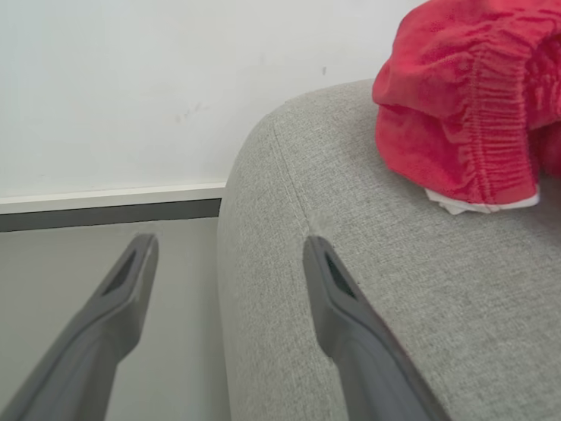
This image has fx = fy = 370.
Operator: Let me know the depth of the seat seen at (x=433, y=330). In cm, please.
Robot: 13.6 cm
Operator: Calculate the distance from the surface at (x=115, y=316) to the seat seen at (x=433, y=330). In cm, please.
Robot: 10.9 cm
Operator: The surface at (x=376, y=330) or the surface at (x=303, y=144): which one is nearer the camera?
Robot: the surface at (x=376, y=330)
